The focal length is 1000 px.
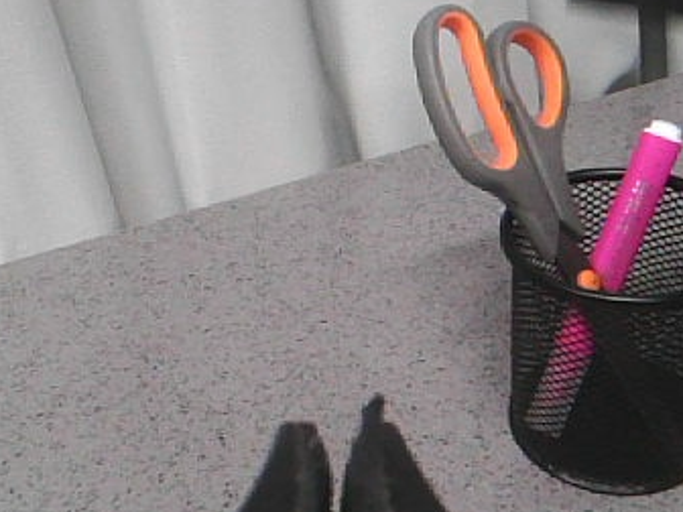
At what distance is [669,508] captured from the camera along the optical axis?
37.8cm

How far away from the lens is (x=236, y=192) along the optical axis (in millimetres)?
591

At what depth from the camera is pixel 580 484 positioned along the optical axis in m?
0.389

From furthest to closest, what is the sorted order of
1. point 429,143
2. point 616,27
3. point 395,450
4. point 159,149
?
1. point 616,27
2. point 429,143
3. point 159,149
4. point 395,450

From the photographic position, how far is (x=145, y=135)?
0.567 metres

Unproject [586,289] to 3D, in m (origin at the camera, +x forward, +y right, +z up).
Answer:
(0.337, 0.082, -0.011)

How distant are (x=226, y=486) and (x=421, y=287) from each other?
0.153 metres

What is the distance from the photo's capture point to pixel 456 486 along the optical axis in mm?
396

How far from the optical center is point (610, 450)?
38.0cm

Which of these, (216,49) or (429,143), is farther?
(429,143)

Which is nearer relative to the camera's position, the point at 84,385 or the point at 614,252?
the point at 614,252

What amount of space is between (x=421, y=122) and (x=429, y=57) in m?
0.261

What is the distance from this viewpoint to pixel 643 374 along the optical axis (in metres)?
0.355

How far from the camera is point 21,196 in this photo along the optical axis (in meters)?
0.529

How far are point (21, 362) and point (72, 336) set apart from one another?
0.089 feet

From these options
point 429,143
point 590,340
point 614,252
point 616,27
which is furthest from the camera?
point 616,27

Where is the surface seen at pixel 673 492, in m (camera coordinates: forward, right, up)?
(0.384, 0.125, -0.089)

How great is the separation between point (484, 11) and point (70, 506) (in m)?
0.359

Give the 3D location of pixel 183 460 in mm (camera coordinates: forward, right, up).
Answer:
(420, -65, -84)

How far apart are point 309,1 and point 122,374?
0.802 feet

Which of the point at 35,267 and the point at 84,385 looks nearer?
the point at 84,385

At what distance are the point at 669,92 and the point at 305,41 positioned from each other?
25.1cm

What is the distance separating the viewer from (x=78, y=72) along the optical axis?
0.529 meters
